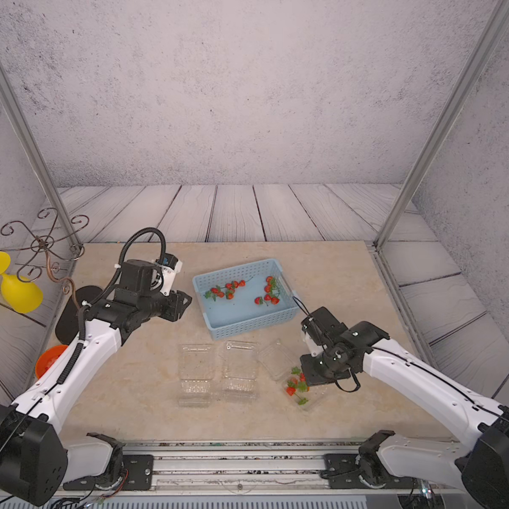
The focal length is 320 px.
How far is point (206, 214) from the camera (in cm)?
117.3
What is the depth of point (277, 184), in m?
1.082
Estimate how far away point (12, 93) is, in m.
0.848
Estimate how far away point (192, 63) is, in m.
0.812
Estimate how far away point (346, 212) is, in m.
1.170
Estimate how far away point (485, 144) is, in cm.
79.4
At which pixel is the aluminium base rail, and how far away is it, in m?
(213, 464), 0.760 m
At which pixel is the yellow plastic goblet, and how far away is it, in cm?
(20, 294), 78.9 cm
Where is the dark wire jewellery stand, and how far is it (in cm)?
(45, 241), 80.2 cm
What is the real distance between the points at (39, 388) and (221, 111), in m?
0.803
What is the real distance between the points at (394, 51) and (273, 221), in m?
0.585
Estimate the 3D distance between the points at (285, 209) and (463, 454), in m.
0.839
